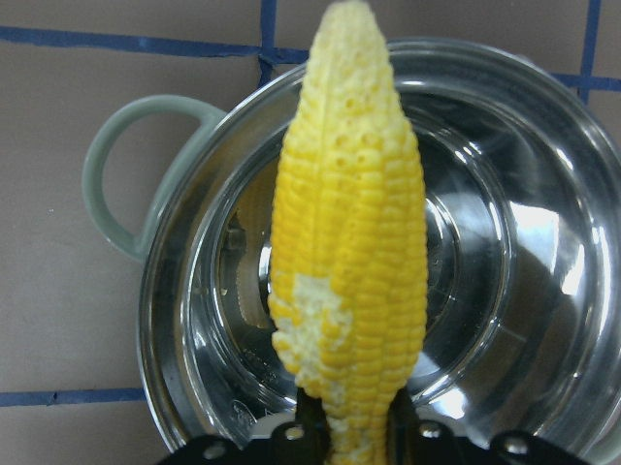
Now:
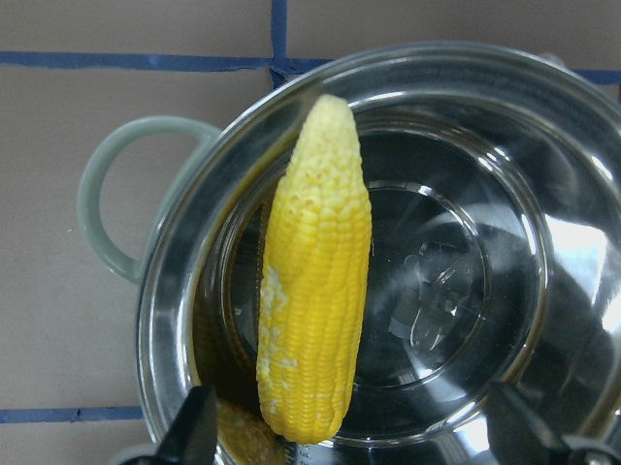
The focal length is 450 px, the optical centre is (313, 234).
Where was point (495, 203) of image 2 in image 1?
[466, 193]
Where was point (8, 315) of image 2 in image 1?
out of view
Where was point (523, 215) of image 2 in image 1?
[491, 203]
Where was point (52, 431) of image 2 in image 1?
[27, 414]
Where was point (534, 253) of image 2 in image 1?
[500, 238]
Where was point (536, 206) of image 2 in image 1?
[502, 195]
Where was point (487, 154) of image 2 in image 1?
[462, 148]
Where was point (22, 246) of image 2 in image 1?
[1, 225]
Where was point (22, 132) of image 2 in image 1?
[4, 109]
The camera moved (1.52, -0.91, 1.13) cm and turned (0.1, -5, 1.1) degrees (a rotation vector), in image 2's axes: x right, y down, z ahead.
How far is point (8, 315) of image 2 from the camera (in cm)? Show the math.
In image 1: out of view, so can't triangulate
Estimated depth ≈ 30.0 cm
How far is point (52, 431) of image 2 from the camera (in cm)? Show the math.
In image 1: (27, 414)
Lens distortion: small
Corrected for the turn = (27, 414) rotated by (-0.1, 5, -1.1) degrees = (82, 411)
Disparity in x = 82 − 52 = 30 px
Pixels from centre = 82 − 313 = -231 px
Depth = (focal length × move right − pixels from centre × move ahead) ÷ disparity = (450 × 1.52 − (-231) × 1.13) ÷ 30 = (684 − (-261.03)) ÷ 30 = 945.03 ÷ 30 = 31.5 cm
